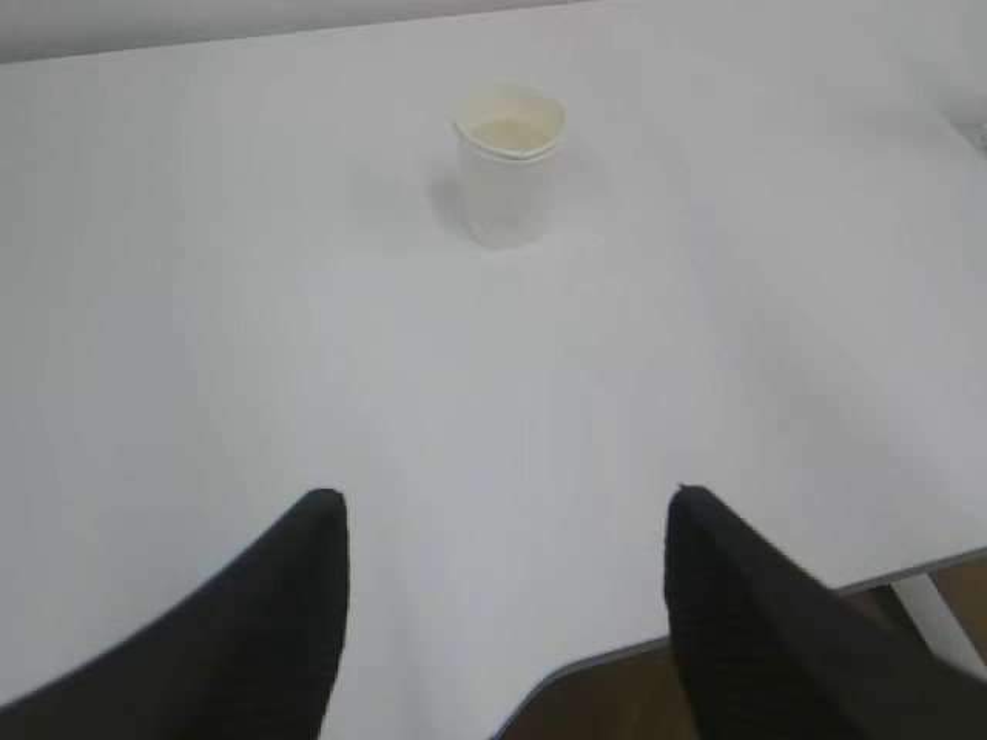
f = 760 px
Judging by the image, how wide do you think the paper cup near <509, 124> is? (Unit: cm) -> 5.6
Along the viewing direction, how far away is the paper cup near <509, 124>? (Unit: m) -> 0.492
